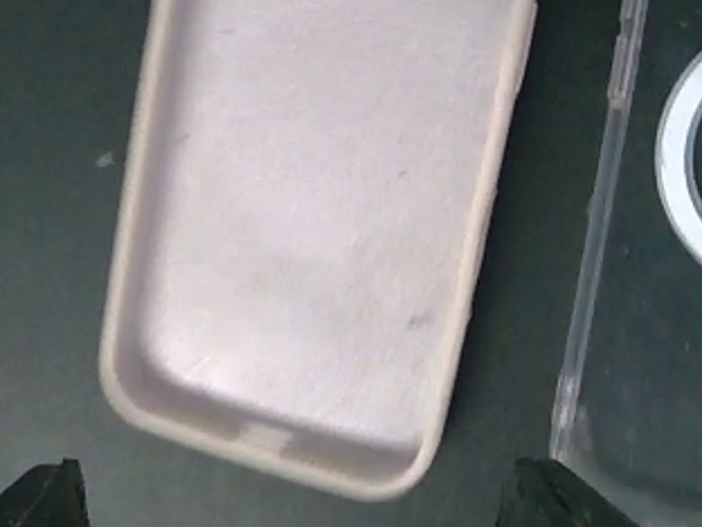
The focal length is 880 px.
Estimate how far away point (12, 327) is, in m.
0.217
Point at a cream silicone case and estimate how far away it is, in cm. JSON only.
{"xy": [338, 100], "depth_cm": 18.1}
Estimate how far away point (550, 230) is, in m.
0.173
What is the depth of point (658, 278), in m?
0.167
